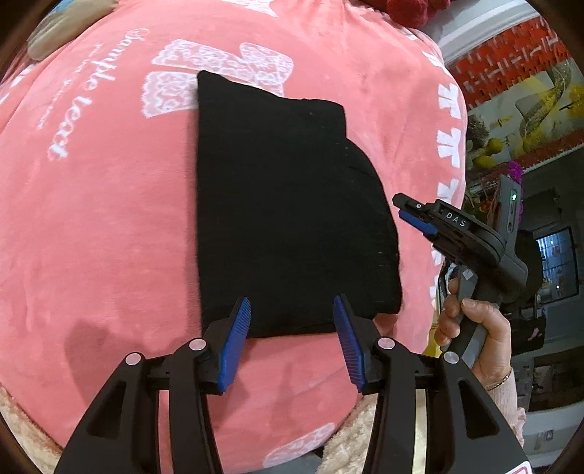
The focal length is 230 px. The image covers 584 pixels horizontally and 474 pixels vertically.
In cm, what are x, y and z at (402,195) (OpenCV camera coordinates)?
(11.8, -5.3, 22.2)

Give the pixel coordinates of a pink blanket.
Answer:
(95, 233)

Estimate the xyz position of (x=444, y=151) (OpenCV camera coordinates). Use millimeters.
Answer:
(394, -244, 458)

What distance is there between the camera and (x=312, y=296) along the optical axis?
20.7cm

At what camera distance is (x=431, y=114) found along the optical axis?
0.425m

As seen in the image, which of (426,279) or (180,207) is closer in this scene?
(180,207)

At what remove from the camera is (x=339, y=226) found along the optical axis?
23.8cm

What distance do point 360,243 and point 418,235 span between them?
32.5 cm

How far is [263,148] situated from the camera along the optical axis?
209 millimetres

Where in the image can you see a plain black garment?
(288, 215)

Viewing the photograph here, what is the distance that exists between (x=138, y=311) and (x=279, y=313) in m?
0.115

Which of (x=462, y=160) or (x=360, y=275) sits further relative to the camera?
(x=462, y=160)

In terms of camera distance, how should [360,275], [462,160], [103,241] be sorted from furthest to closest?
[462,160] > [360,275] > [103,241]

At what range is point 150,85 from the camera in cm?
16.0

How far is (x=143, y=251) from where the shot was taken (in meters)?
0.140

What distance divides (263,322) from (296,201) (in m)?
0.117

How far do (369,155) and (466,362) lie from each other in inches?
13.51

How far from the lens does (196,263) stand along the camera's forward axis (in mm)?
161

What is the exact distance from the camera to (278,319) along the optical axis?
0.186m
